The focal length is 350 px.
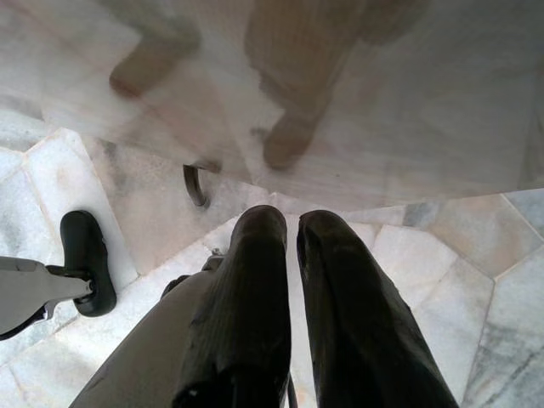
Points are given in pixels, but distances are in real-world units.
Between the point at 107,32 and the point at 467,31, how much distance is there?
9.1 centimetres

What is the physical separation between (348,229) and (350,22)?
4.9 centimetres

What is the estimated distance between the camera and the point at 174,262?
2.086 ft

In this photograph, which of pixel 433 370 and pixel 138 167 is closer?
pixel 433 370

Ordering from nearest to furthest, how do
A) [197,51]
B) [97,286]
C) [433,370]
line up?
[433,370] < [197,51] < [97,286]

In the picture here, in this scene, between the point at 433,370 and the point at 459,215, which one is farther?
the point at 459,215

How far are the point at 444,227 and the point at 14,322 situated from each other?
688 mm

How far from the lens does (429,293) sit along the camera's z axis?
65.9cm

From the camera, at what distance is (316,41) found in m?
0.08

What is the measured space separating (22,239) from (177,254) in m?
0.29

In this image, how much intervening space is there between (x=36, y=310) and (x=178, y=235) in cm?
24.4

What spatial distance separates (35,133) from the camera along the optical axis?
0.62 metres

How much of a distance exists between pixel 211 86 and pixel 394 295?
0.09m

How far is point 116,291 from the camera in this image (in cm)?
64.0

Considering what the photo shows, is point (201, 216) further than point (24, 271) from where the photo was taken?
Yes

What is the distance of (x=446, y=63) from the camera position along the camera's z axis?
2.98 inches

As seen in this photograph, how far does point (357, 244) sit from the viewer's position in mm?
81

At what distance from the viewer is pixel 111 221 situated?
2.077ft

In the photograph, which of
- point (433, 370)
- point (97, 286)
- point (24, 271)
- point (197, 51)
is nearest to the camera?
point (433, 370)

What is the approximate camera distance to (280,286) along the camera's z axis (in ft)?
0.22

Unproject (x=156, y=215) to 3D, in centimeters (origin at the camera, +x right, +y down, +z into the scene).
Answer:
(-21.1, 3.2, 63.2)

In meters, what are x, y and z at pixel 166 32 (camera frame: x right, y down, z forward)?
(-0.027, -0.043, 0.089)

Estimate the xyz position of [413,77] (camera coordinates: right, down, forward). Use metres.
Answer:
(0.035, -0.029, 0.084)
